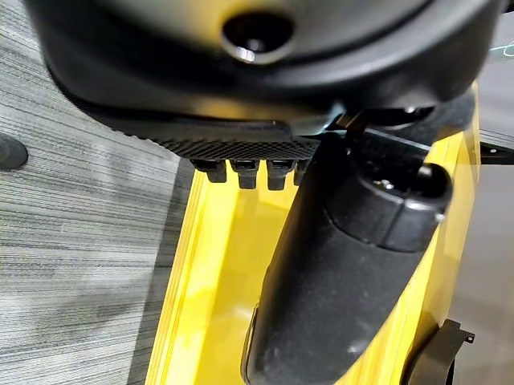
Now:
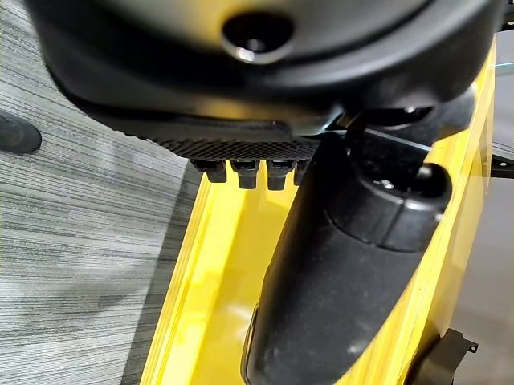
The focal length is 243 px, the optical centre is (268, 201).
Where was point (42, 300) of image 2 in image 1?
[41, 314]
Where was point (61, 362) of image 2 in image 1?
[64, 375]
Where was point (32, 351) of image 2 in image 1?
[34, 366]
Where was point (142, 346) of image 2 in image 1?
[145, 353]
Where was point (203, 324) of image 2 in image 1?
[203, 328]
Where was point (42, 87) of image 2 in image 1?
[25, 102]
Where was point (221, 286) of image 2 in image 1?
[218, 289]
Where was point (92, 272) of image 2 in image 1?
[89, 283]
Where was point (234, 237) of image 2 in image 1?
[228, 239]
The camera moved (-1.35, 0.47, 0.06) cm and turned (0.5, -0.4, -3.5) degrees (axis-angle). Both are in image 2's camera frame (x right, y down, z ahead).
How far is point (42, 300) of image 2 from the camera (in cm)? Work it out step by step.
In image 1: (41, 314)
Lens distortion: small
With the camera's turn undone = (41, 314) rotated by (-0.5, 0.4, 3.5) degrees = (37, 302)
Shift in x = 37 - 42 = -5 px, too small to triangulate
Estimated depth ~ 47.8 cm
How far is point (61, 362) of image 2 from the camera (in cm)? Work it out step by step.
In image 1: (64, 375)
Lens distortion: small
With the camera's turn undone = (64, 375) rotated by (-0.5, 0.4, 3.5) degrees = (55, 364)
Shift in x = 55 - 61 = -6 px, too small to triangulate
Estimated depth ~ 51.6 cm
